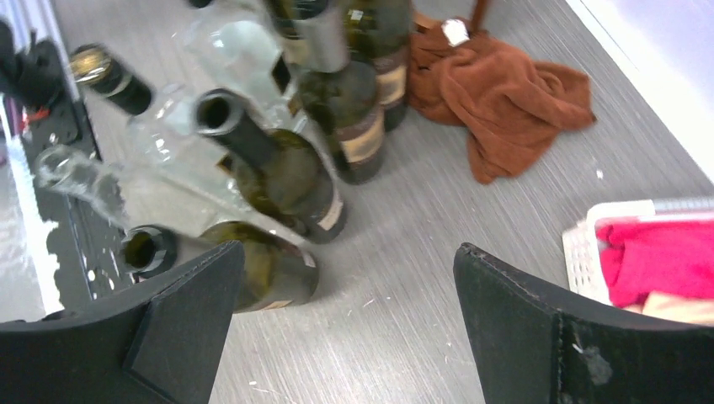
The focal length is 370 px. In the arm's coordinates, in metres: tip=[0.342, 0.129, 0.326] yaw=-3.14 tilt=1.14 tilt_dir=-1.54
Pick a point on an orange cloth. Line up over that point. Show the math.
Orange cloth: at (516, 98)
Going straight down, the gripper lands at: (365, 286)
Offset right in the image ≈ 0.181 m
Offset up in the image ≈ 0.211 m
Image right, in the arm's axes = (cos(yaw), sin(yaw)) = (cos(-3.14), sin(-3.14)) = (-1.000, -0.002)
Image up, in the arm's axes = (-sin(yaw), cos(yaw)) = (0.002, -1.000)
Move = offset right × image right + offset up × image up = 0.181 × (-1.000, -0.002) + 0.211 × (0.002, -1.000) = (-0.181, -0.211) m
New position = tip + move = (0.342, 0.129) + (-0.181, -0.211) = (0.161, -0.082) m
Length of the move = √((-0.181)² + (-0.211)²) = 0.278 m
Lined up before the move (within 0.02 m)? 0.278 ≥ 0.02, so no
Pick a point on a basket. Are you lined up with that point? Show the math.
Basket: at (692, 209)
Going straight down, the gripper lands at: (365, 286)
Offset right in the image ≈ 0.323 m
Offset up in the image ≈ 0.066 m
Image right, in the arm's axes = (cos(yaw), sin(yaw)) = (cos(-3.14), sin(-3.14)) = (-1.000, -0.002)
Image up, in the arm's axes = (-sin(yaw), cos(yaw)) = (0.002, -1.000)
Move = offset right × image right + offset up × image up = 0.323 × (-1.000, -0.002) + 0.066 × (0.002, -1.000) = (-0.323, -0.067) m
New position = tip + move = (0.342, 0.129) + (-0.323, -0.067) = (0.019, 0.062) m
Length of the move = √((-0.323)² + (-0.067)²) = 0.330 m
Lined up (within 0.02 m)? 0.330 ≥ 0.02, so no
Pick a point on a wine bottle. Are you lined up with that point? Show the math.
Wine bottle: at (338, 90)
Going straight down, the gripper lands at: (365, 286)
Offset right in the image ≈ -0.016 m
Offset up in the image ≈ 0.145 m
Image right, in the arm's axes = (cos(yaw), sin(yaw)) = (cos(-3.14), sin(-3.14)) = (-1.000, -0.002)
Image up, in the arm's axes = (-sin(yaw), cos(yaw)) = (0.002, -1.000)
Move = offset right × image right + offset up × image up = -0.016 × (-1.000, -0.002) + 0.145 × (0.002, -1.000) = (0.016, -0.145) m
New position = tip + move = (0.342, 0.129) + (0.016, -0.145) = (0.358, -0.016) m
Length of the move = √(0.016² + (-0.145)²) = 0.146 m
Lined up (within 0.02 m)? 0.146 ≥ 0.02, so no
